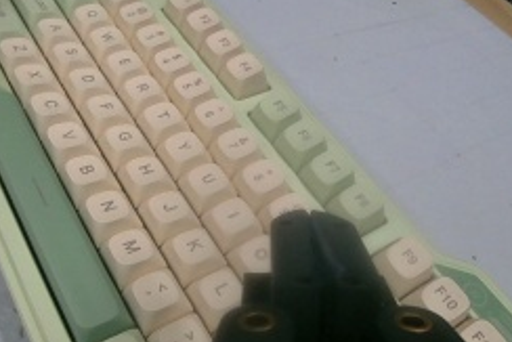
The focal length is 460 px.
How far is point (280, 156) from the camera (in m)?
0.19
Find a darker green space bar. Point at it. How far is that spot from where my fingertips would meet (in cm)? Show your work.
Where the fingertips would meet: at (307, 263), depth ≈ 11.2 cm
Darker green space bar: at (74, 269), depth ≈ 14.8 cm
Ahead = object depth - fingertip depth = 14.8 - 11.2 = 3.6 cm
Right of the fingertips ≈ -7.3 cm
Down from the fingertips ≈ 0.4 cm
Total distance = sqrt(ahead^2 + right^2 + down^2) = sqrt(3.6^2 + (-7.3)^2 + 0.4^2) = 8.1 cm
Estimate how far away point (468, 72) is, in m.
0.32
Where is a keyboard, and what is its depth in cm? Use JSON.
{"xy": [137, 141], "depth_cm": 18.0}
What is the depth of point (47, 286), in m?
0.15
